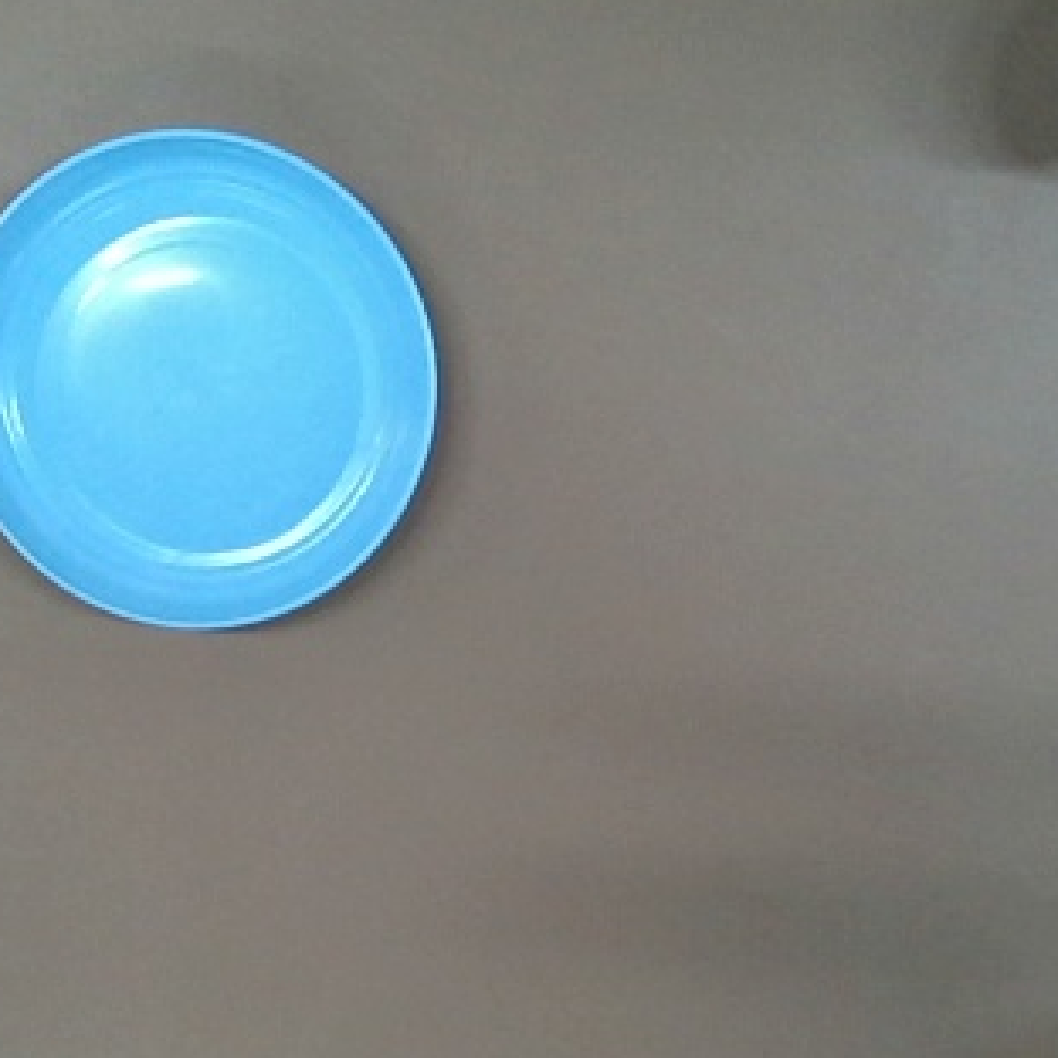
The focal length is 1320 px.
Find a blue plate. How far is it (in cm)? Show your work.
Pixel: (188, 374)
Edge pixels: (193, 130), (193, 629)
Apparent span = 629 - 130 = 499 px
Physical span ≈ 20.1 cm
Distance = focal length · physical span / apparent span = 1320 · 20.1 / 499 = 53.2 cm
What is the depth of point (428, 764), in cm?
59.2
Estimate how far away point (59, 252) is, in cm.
53.5
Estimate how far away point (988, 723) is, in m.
0.59
